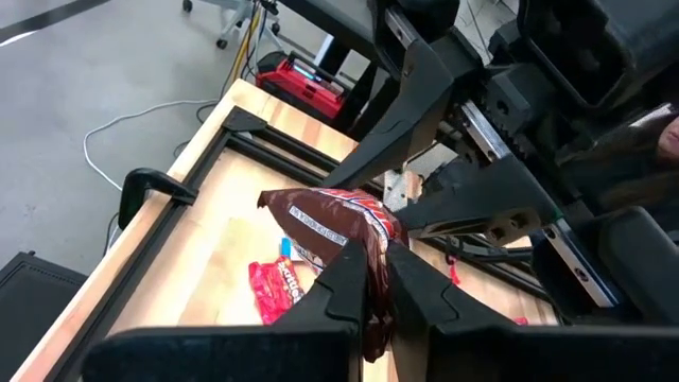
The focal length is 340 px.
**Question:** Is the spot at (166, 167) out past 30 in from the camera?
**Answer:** Yes.

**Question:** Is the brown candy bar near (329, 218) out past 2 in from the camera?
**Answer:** Yes.

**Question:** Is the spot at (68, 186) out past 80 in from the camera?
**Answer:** No.

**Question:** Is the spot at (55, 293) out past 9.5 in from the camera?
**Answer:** Yes.

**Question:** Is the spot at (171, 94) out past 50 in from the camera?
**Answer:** Yes.

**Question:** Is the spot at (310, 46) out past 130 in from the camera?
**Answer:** No.

